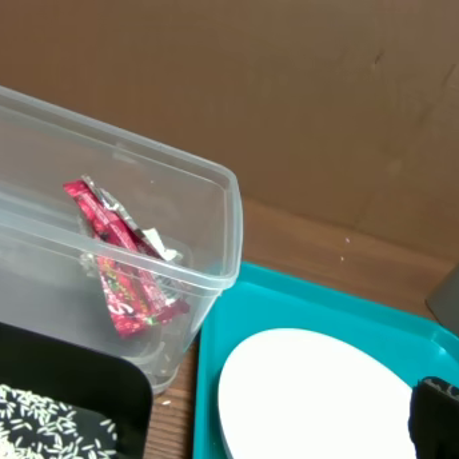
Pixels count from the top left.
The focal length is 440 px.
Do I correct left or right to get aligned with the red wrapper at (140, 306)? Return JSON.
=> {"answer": "left"}
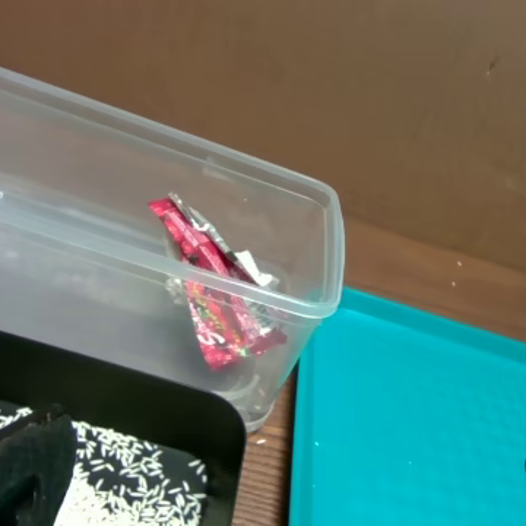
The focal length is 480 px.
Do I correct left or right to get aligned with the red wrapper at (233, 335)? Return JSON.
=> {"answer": "left"}
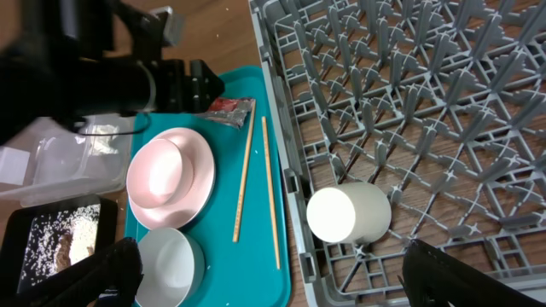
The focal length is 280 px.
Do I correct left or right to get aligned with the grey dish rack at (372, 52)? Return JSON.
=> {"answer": "right"}
